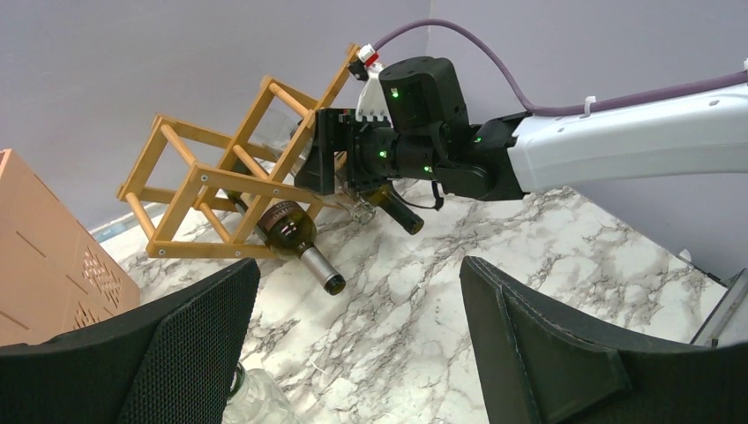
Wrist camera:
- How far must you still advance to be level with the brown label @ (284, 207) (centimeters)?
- 27.6 cm.
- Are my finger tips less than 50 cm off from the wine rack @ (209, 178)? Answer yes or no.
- Yes.
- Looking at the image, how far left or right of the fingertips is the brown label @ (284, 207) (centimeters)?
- Left: 12.1 cm.
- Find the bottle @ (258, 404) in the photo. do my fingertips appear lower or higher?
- Higher.
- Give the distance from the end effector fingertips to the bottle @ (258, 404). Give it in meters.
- 0.198 m.
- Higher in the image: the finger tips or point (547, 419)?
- The finger tips.
